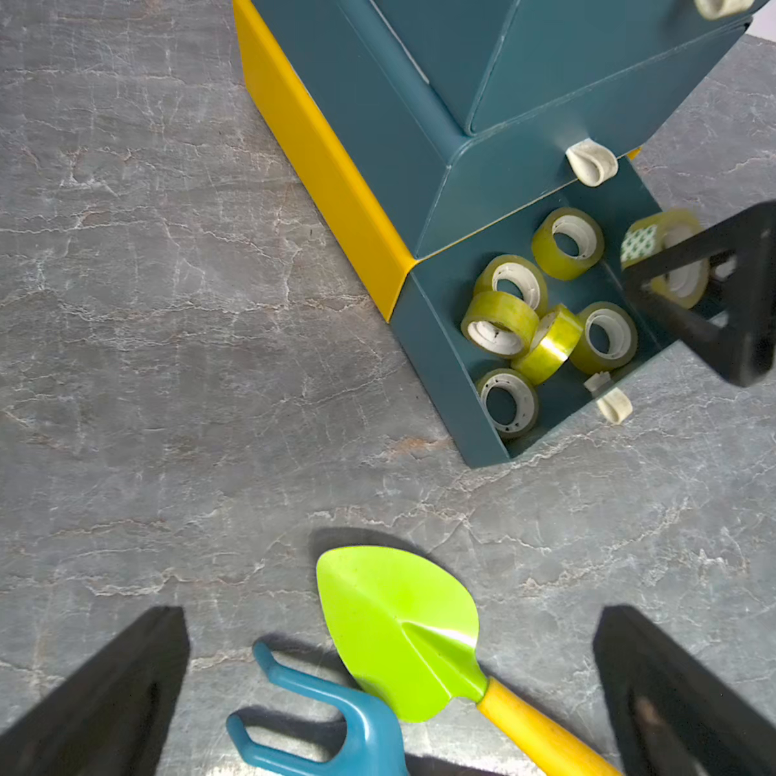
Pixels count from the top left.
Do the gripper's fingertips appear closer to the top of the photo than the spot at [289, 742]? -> Yes.
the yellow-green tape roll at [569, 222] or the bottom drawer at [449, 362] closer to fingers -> The bottom drawer.
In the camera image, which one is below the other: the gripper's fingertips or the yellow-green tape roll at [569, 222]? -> The gripper's fingertips.
